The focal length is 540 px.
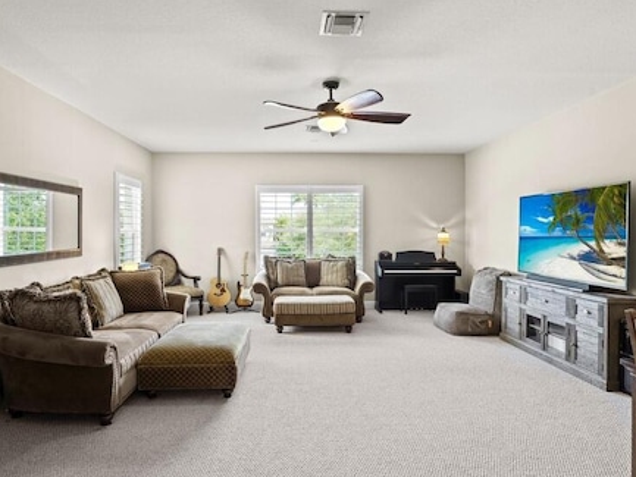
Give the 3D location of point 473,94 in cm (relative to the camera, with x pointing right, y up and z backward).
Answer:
(138, 128, -484)

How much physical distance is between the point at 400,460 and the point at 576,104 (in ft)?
12.7

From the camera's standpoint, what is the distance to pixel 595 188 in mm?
4667

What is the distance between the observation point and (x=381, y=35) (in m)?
3.44

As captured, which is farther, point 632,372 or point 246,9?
point 246,9

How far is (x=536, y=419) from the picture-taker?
12.0ft

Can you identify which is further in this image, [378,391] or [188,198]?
[188,198]

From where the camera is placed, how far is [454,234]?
8.49m

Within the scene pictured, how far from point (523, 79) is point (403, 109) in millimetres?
1254

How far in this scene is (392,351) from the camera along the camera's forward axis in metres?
5.51

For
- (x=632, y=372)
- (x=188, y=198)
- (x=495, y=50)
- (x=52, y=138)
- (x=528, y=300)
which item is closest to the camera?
(x=632, y=372)

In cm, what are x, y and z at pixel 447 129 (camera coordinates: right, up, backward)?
(153, 129, -644)

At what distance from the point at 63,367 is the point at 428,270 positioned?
5.52 metres

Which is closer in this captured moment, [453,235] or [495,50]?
[495,50]

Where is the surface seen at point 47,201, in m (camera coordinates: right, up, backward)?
(-2.34, 0.32, -4.63)

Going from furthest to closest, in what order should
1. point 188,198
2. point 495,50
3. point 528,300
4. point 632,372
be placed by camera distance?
point 188,198, point 528,300, point 495,50, point 632,372

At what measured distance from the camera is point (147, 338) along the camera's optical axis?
4299 mm

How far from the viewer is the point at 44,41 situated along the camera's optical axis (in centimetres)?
343

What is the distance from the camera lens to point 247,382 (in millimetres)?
4403

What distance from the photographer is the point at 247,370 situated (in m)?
4.74

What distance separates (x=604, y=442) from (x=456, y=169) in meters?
5.64

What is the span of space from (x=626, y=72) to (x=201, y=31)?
3.24m

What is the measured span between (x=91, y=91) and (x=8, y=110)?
2.52 feet
